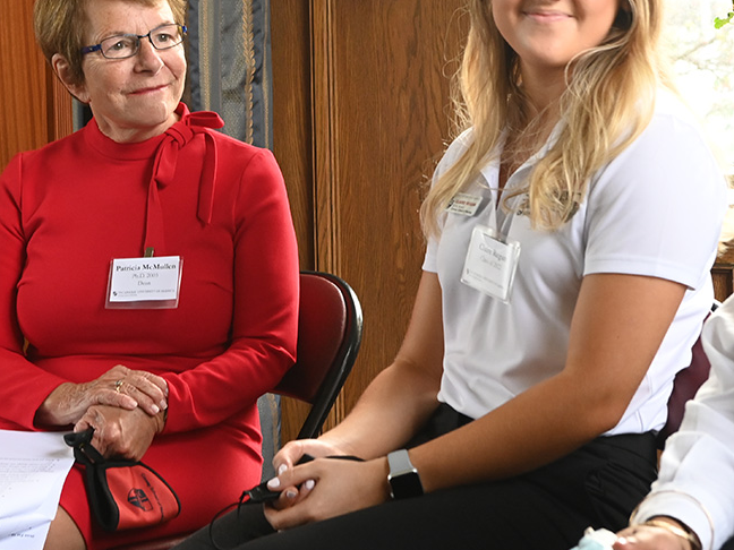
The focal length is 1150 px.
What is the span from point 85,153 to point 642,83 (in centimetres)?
104

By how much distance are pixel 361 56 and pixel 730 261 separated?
4.40ft

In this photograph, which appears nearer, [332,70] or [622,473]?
[622,473]

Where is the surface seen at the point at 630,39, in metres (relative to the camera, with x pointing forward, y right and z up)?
(1.59, 0.36, 0.32)

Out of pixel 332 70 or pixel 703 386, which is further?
pixel 332 70

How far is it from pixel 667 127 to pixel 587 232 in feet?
0.58

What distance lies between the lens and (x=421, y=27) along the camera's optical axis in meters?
3.06

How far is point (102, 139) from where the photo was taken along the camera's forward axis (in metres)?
2.09

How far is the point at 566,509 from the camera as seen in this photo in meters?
1.45

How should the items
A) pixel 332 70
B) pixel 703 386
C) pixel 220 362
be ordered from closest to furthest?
pixel 703 386
pixel 220 362
pixel 332 70

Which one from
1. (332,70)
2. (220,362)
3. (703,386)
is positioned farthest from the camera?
(332,70)

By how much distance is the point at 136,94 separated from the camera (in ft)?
6.65

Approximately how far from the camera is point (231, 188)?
199 cm

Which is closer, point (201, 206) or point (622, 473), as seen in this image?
point (622, 473)

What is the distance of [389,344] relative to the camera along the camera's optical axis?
3139mm

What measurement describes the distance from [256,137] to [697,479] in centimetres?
189

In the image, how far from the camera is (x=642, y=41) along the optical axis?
1.59 meters

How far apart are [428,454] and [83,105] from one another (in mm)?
1703

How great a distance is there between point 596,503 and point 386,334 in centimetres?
173

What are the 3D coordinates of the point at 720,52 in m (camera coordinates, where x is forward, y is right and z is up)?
(3.31, 1.00, 0.63)

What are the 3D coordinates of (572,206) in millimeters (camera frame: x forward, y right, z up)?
(1486, 261, 88)

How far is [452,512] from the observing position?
55.8 inches

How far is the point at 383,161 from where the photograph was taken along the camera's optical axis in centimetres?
312
